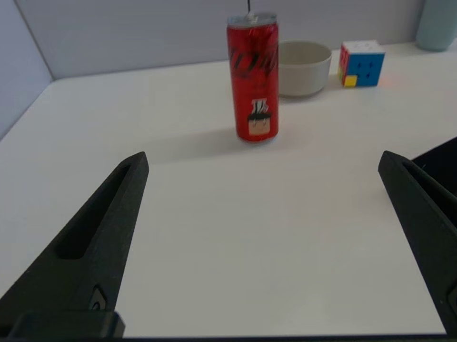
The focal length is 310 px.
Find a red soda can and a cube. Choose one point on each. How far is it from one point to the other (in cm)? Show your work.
Red soda can: pixel (251, 27), depth ≈ 31.0 cm
Cube: pixel (361, 55), depth ≈ 46.8 cm
Gap in the image plane ≈ 17.5 cm
Depth gap = 46.8 − 31.0 = 15.8 cm
Distance = √(gap in the image plane² + depth gap²) = √(17.5² + 15.8²) = 23.6 cm
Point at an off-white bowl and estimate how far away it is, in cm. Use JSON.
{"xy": [304, 56], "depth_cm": 53.1}
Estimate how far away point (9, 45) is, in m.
0.503
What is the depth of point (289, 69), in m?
0.449
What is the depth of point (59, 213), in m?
0.336
